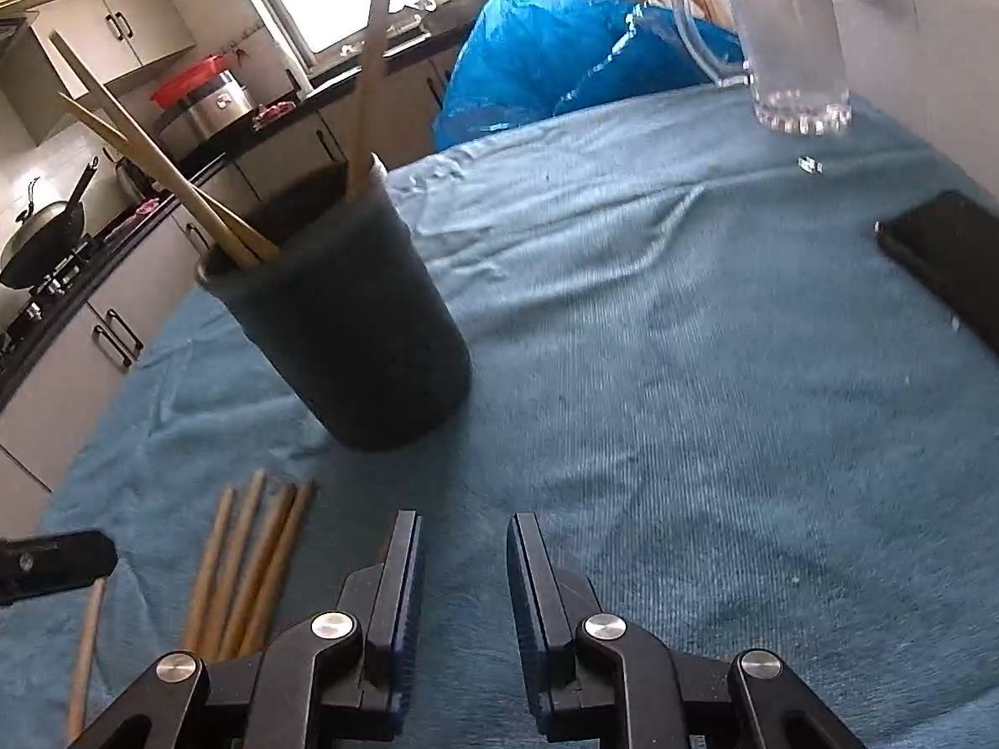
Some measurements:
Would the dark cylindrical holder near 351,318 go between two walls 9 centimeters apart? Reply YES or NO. YES.
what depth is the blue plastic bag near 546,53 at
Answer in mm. 596 millimeters.
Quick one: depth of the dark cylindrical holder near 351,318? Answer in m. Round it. 0.17 meters.
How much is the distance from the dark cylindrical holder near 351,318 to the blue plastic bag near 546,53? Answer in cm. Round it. 64 centimeters.
